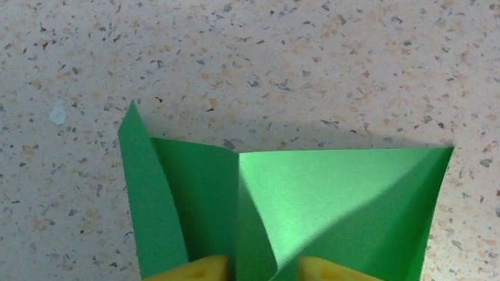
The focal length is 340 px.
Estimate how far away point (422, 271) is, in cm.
12.3
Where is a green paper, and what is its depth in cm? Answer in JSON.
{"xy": [355, 209], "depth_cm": 11.2}
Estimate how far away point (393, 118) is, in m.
0.132
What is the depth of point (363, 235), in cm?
11.3
